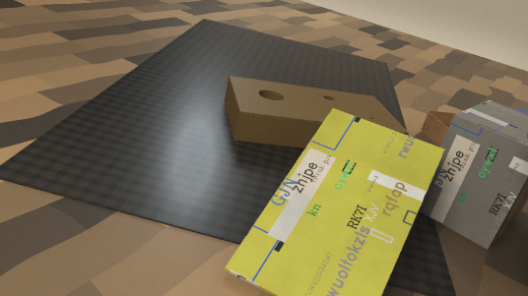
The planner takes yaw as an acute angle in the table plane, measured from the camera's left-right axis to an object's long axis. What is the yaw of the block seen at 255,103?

10°.

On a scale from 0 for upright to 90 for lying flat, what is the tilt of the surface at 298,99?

90°.

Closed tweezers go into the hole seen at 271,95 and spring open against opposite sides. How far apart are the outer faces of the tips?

2.9 cm.

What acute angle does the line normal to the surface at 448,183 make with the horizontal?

0°.

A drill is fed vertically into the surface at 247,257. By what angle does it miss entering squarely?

24°.

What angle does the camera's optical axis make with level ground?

26°.

